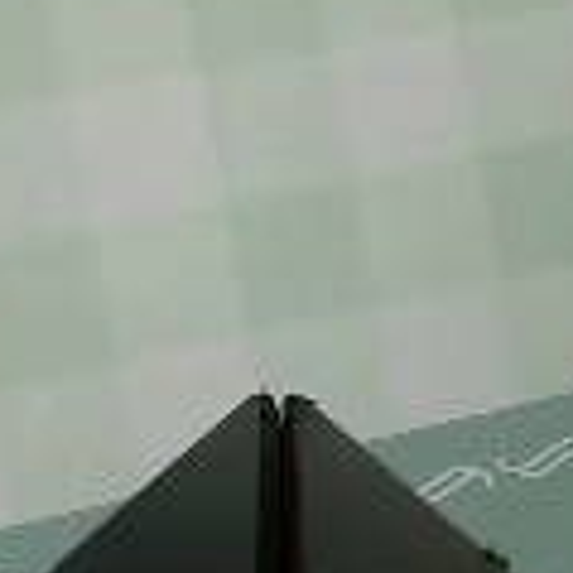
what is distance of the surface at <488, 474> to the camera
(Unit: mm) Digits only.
354
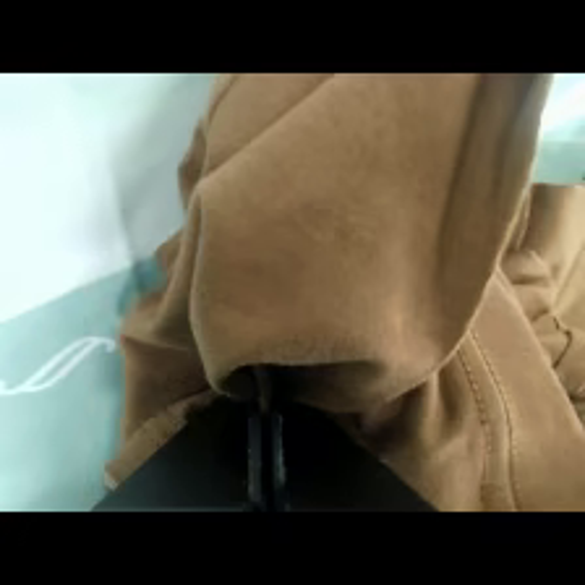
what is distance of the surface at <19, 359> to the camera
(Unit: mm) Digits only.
156
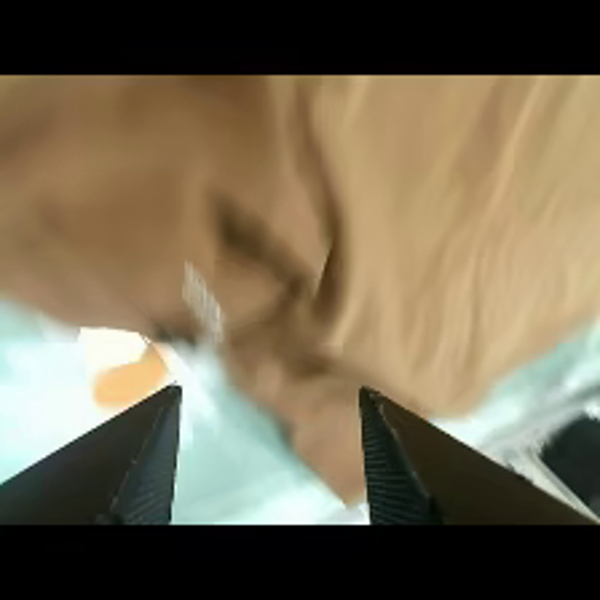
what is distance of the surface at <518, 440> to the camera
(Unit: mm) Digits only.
649
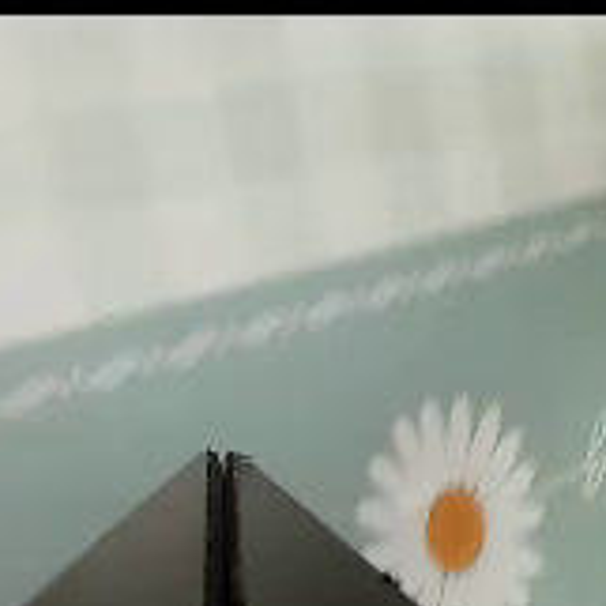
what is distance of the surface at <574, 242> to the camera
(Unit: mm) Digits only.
495
